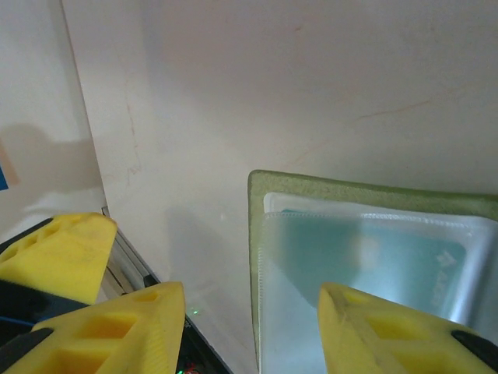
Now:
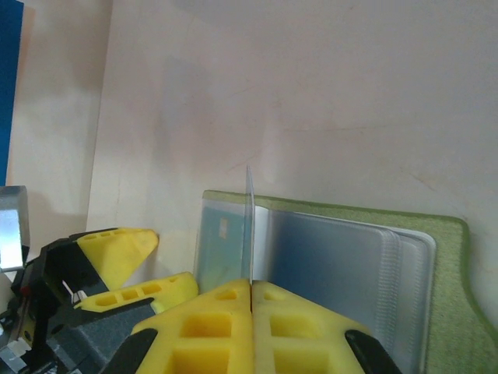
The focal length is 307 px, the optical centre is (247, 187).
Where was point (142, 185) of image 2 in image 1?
[167, 116]
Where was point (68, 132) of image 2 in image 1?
[30, 36]
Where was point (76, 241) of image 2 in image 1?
moved
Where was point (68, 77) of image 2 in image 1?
out of view
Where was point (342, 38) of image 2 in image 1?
out of view
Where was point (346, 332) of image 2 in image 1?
on the gripper
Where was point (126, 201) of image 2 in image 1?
[146, 133]
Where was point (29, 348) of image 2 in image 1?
out of view
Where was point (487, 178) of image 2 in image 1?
out of view
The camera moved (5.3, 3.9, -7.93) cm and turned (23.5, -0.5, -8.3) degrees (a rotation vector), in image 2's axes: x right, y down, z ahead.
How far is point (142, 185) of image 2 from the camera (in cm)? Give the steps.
Same point in image 1: (167, 116)
Lens distortion: small
Corrected for the turn = (167, 116) rotated by (-23.5, 0.5, 8.3) degrees = (173, 233)
Shift in y = 233 - 185 = 48 px
Pixels from centre = 233 - 187 = 46 px
Depth = (focal length * move down - pixels from centre * move ahead) / shift = (307 * 3.9 - 46 * (-7.93)) / 48 = (1197.3 - (-364.78)) / 48 = 1562.08 / 48 = 32.5 cm
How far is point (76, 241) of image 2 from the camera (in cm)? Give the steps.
Same point in image 1: it moved, so can't triangulate
Estimated depth ≈ 24.4 cm
